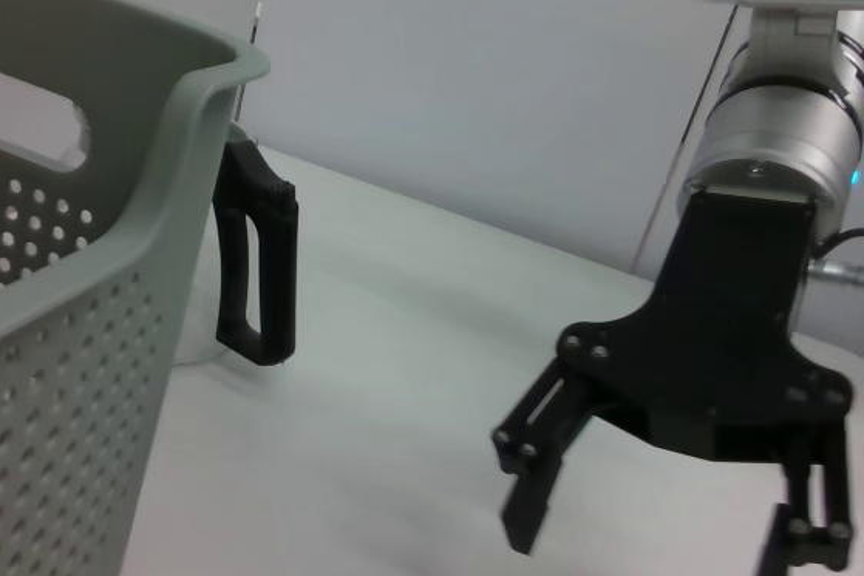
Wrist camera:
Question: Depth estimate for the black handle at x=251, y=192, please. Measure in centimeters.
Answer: 44.0 centimeters.

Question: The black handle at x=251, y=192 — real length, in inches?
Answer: 4.2 inches.

